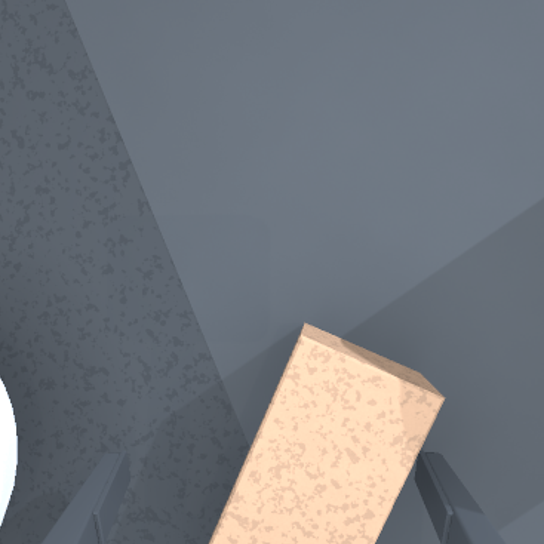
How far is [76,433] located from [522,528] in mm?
160

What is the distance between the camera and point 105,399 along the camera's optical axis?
0.160 metres

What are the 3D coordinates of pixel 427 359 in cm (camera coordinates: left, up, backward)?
(-5.2, -3.0, -14.7)

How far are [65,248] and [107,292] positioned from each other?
0.023 m

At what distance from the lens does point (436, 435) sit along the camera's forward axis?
147mm

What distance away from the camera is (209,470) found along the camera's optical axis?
0.511 feet

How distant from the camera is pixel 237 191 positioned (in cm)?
15.5

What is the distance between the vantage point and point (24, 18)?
0.164 m

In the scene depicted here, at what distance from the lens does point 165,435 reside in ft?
0.517

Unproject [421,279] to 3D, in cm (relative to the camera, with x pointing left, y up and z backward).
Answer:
(-5.0, -0.3, -14.8)

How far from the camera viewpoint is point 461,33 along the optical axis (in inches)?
5.78

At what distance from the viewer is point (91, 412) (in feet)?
0.527

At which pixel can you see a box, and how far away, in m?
[309, 504], 0.120 m
